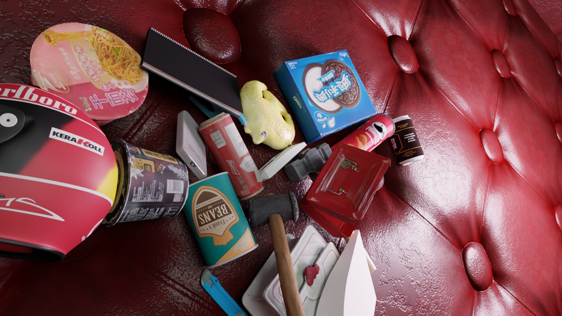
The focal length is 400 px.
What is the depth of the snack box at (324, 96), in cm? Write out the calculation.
Edge pixels: (305, 57), (341, 129)
Real size ≈ 20.5 cm
Size in the image = √((341 − 305)² + (129 − 57)²) = 80 px
Depth = focal length × real size / size in the image = 400 × 20.5 / 80 = 102.5 cm
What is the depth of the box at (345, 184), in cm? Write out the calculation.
Edge pixels: (373, 152), (324, 229)
Real size ≈ 19.4 cm
Size in the image = √((373 − 324)² + (229 − 152)²) = 91 px
Depth = focal length × real size / size in the image = 400 × 19.4 / 91 = 85.3 cm
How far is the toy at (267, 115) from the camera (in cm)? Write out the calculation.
Edge pixels: (241, 88), (287, 146)
Real size ≈ 16.4 cm
Size in the image = √((287 − 241)² + (146 − 88)²) = 74 px
Depth = focal length × real size / size in the image = 400 × 16.4 / 74 = 88.6 cm
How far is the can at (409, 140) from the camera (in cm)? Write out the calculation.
Edge pixels: (396, 117), (412, 162)
Real size ≈ 13.3 cm
Size in the image = √((412 − 396)² + (162 − 117)²) = 48 px
Depth = focal length × real size / size in the image = 400 × 13.3 / 48 = 110.8 cm
